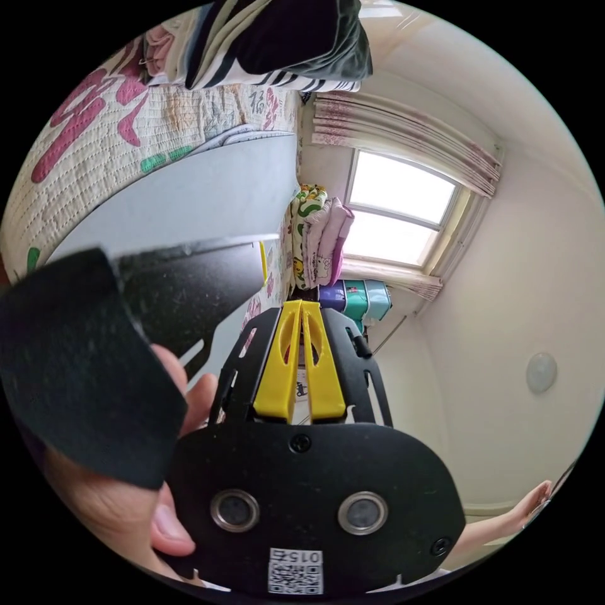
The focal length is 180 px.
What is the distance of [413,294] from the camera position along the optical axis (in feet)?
10.806

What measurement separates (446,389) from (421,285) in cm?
228.9

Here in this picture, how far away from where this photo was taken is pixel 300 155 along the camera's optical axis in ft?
5.886

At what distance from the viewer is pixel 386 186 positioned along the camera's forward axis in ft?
7.256

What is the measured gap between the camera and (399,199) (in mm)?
2343

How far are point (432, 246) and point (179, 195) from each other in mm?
4027

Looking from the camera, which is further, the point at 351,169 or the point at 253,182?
the point at 351,169

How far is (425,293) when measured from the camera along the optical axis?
3222mm

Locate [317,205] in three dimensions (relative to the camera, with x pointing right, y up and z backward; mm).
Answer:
(186, 1007, -1577)

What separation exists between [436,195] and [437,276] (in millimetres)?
1717

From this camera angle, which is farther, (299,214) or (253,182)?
(299,214)

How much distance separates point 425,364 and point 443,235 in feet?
9.543

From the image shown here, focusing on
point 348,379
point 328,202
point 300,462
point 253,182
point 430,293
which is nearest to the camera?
point 300,462

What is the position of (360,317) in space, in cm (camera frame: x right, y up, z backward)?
(109.3, -16.5, -306.6)

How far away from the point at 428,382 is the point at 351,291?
2.921m

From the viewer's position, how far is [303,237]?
5.920 ft

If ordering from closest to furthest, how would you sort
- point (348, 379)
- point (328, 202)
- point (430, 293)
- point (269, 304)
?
1. point (348, 379)
2. point (269, 304)
3. point (328, 202)
4. point (430, 293)

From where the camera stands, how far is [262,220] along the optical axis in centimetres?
80.3

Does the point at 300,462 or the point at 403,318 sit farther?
the point at 403,318

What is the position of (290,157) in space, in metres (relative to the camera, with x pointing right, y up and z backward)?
(-0.069, 1.273, -1.192)

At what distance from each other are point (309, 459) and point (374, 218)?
3317 mm

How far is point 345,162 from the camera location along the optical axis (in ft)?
6.321

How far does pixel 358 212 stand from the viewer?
2608 mm
